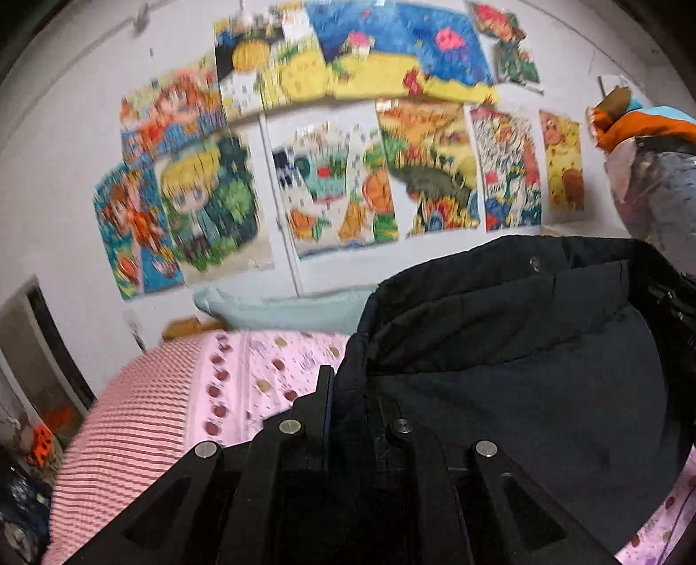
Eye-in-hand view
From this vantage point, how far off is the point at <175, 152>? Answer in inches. ~20.9 in
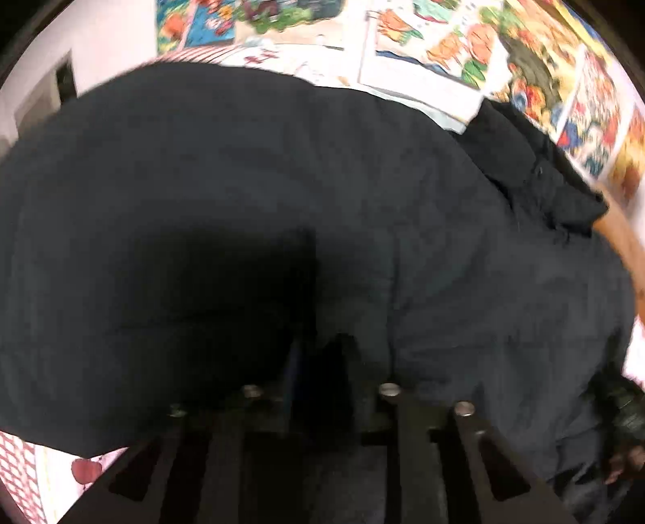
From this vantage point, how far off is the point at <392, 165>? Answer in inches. ~6.2 in
